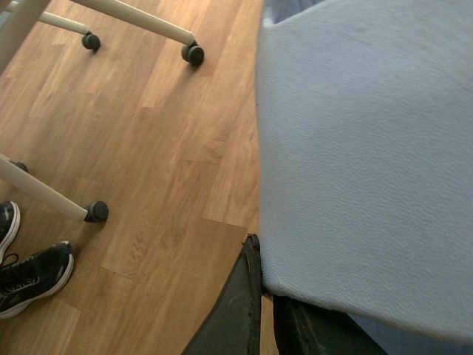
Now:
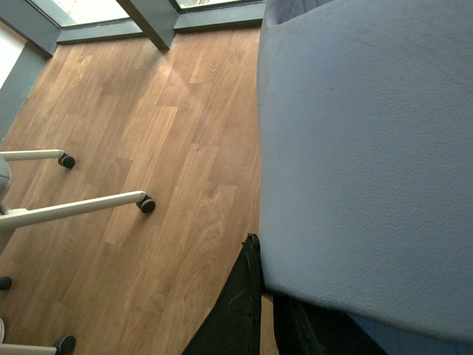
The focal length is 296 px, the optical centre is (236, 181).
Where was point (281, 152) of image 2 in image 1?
moved
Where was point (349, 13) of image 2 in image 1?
moved
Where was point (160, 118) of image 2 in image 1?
hidden
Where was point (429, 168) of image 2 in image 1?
moved
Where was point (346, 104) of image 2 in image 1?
moved
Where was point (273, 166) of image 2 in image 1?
moved
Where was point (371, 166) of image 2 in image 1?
moved
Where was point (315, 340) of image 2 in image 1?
on the gripper
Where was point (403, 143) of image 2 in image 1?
moved
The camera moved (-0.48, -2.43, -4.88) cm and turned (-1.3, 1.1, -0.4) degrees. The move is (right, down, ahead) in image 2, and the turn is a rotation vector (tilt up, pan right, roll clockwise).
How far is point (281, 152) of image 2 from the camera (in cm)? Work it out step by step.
Match in image 1: it moved, so can't triangulate
Estimated depth ≈ 7.9 cm
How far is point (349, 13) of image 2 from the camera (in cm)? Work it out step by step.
Match in image 1: it moved, so can't triangulate
Estimated depth ≈ 7.1 cm
